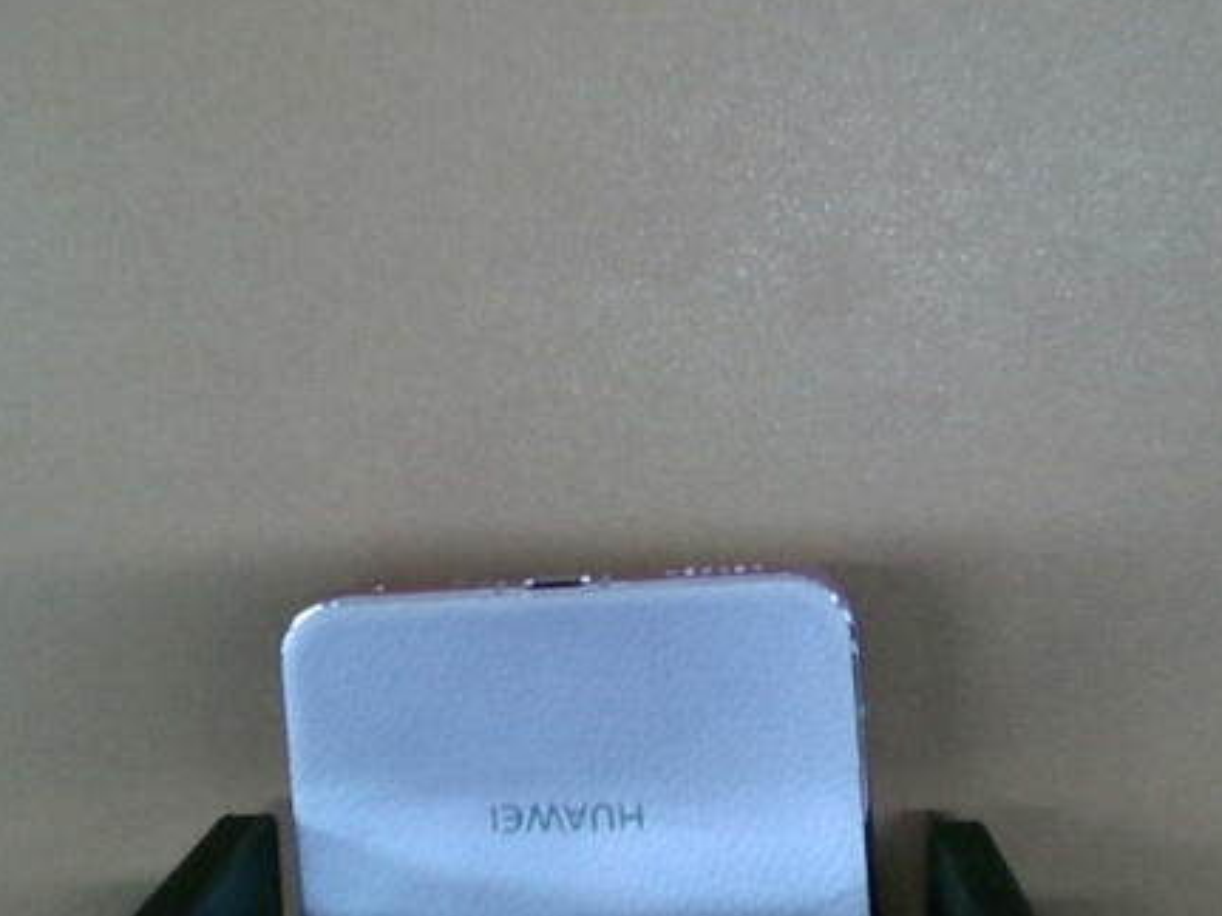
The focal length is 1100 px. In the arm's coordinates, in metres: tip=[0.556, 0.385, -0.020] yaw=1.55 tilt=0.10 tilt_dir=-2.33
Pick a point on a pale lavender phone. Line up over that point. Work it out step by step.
Pale lavender phone: pixel (582, 789)
Where the gripper would land: (606, 844)
Error right in the image ≈ 0.002 m
Error up in the image ≈ 0.019 m
Image right, in the arm's axes = (cos(yaw), sin(yaw)) = (cos(1.55), sin(1.55)) = (0.021, 1.000)
Image up, in the arm's axes = (-sin(yaw), cos(yaw)) = (-1.000, 0.021)
Move = error right × image right + error up × image up = 0.002 × (0.021, 1.000) + 0.019 × (-1.000, 0.021) = (-0.019, 0.002) m
Goal = tip + move = (0.556, 0.385) + (-0.019, 0.002) = (0.537, 0.387) m
Distance to move = √((-0.019)² + 0.002²) = 0.019 m
Lined up already (within 0.02 m)? 0.019 < 0.02, so yes
